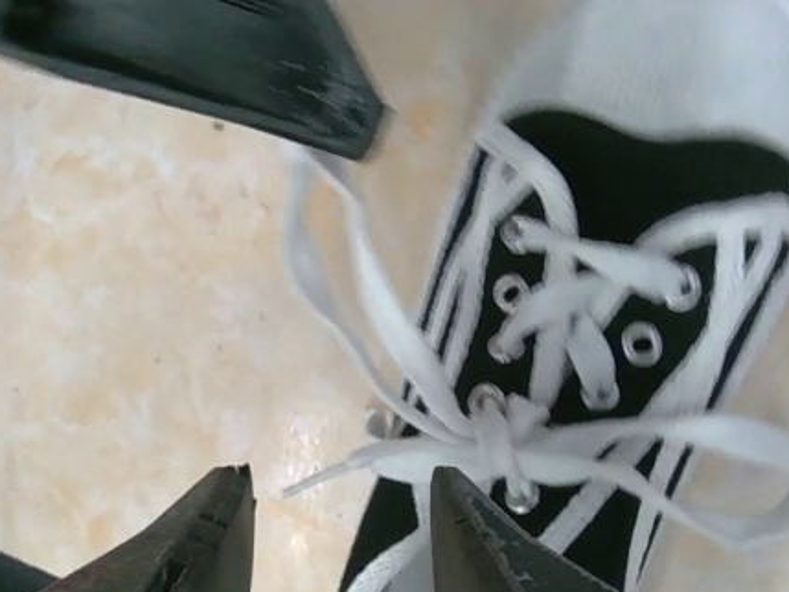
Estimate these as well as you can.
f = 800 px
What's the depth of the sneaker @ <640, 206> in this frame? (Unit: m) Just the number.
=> 0.19
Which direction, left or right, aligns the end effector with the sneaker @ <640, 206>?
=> right
